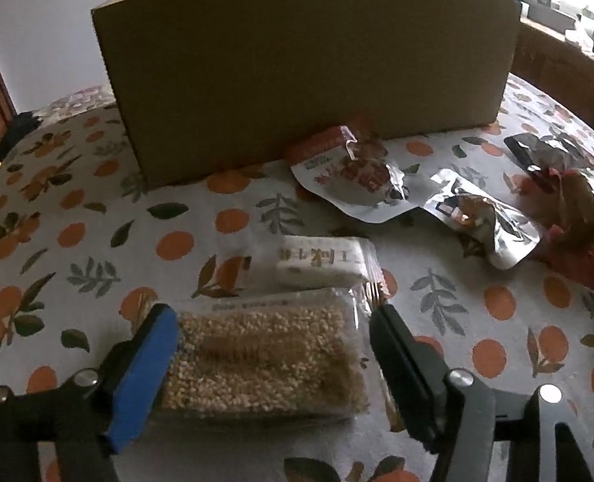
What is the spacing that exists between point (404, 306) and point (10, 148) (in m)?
1.013

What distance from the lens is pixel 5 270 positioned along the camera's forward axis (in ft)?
0.517

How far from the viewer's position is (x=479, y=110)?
24.6 centimetres

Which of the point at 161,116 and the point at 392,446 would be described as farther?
the point at 161,116

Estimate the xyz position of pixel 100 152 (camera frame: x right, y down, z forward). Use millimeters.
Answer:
(-168, -75, 244)

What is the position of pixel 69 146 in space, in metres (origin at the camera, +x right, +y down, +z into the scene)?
(-0.217, -0.089, 0.257)

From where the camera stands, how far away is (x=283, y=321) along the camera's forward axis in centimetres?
11.9

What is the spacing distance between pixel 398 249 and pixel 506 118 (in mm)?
236

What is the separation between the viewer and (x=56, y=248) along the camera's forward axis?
17.2 cm

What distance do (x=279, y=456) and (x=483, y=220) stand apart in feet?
0.502

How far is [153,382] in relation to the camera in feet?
0.271

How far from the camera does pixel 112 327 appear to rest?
0.457 feet

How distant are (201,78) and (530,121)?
0.334m

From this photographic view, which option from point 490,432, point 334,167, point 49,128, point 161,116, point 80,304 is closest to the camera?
point 490,432

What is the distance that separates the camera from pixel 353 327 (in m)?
0.119

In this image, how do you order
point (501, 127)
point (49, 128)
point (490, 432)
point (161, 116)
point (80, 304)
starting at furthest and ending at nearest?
point (49, 128) → point (501, 127) → point (161, 116) → point (80, 304) → point (490, 432)

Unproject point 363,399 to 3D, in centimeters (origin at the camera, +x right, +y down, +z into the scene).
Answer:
(2.4, 5.5, 10.5)

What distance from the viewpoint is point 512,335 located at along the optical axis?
0.439 ft

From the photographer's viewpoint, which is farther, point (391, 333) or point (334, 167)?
point (334, 167)

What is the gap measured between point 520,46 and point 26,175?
1.734 m

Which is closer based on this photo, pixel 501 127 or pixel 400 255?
pixel 400 255

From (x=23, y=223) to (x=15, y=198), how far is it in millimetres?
47

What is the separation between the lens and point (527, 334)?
0.133 metres
